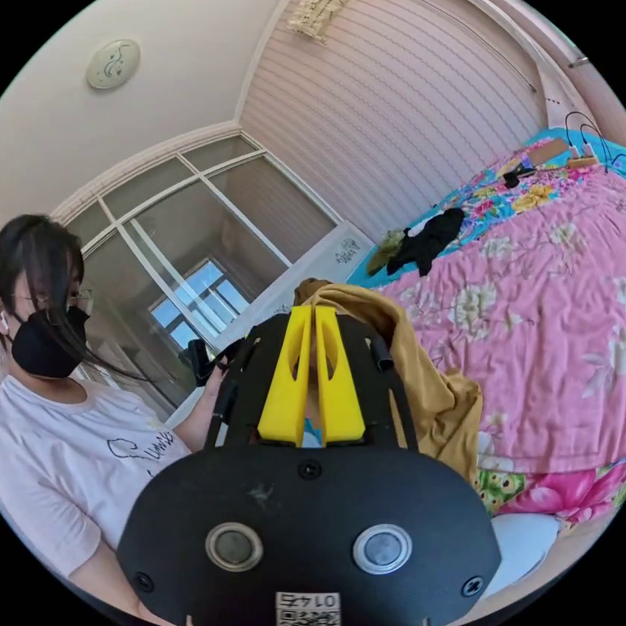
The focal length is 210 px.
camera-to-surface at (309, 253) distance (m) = 2.00
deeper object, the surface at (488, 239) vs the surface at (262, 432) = surface at (488, 239)
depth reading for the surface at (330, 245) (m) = 2.12
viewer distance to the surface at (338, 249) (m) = 2.14
